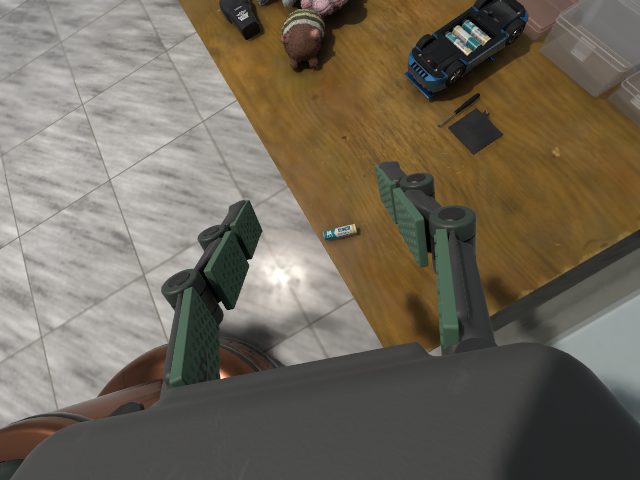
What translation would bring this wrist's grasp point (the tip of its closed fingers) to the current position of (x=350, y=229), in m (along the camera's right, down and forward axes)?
(0.047, 0.001, 0.249)

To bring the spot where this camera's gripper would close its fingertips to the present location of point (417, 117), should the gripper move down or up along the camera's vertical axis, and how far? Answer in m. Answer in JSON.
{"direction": "up", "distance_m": 0.177}

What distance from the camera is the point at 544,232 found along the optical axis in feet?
1.26

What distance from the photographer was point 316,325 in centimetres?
80.0

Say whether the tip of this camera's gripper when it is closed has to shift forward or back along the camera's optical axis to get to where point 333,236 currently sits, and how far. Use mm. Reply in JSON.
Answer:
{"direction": "forward", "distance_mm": 254}

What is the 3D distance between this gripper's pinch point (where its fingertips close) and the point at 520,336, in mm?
345

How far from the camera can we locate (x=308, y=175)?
0.47 m

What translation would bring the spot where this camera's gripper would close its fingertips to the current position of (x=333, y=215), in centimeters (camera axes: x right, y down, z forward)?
(2.3, -2.1, 27.4)

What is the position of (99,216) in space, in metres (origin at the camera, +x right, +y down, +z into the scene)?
(-0.775, -0.083, 1.020)

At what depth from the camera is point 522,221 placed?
393 mm

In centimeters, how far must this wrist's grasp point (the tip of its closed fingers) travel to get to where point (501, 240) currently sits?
33.4

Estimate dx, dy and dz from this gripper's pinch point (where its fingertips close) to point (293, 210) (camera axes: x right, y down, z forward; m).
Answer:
(-0.079, -0.075, 0.724)

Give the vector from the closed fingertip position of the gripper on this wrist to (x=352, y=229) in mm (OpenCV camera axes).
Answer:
(49, 1, 249)

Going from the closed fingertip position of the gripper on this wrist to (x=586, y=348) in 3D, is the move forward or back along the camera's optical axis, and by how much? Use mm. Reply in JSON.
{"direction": "forward", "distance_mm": 112}

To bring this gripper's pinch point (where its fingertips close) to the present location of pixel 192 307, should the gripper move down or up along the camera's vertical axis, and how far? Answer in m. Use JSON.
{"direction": "down", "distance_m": 0.041}

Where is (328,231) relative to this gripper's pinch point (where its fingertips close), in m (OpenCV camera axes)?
(0.015, 0.004, 0.255)

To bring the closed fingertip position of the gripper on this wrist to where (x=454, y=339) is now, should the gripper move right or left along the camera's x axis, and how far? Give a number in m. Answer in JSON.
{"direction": "right", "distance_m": 0.035}

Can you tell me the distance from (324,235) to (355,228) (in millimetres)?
46
